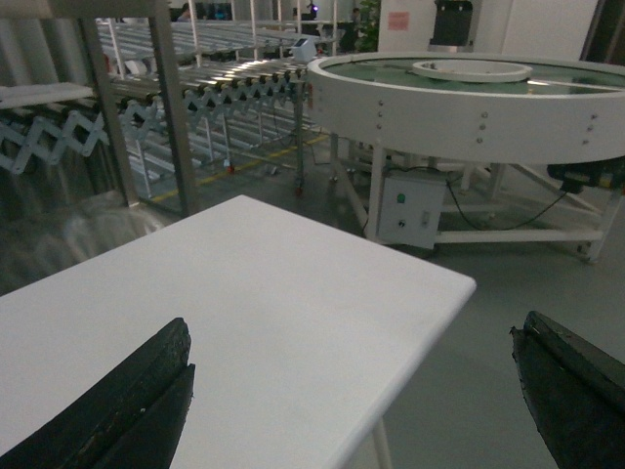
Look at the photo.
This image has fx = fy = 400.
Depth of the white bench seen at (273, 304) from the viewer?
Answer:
Approximately 53.0 centimeters.
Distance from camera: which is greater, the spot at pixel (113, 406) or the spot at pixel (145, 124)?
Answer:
The spot at pixel (145, 124).
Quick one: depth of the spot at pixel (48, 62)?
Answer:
Approximately 188.0 centimeters.
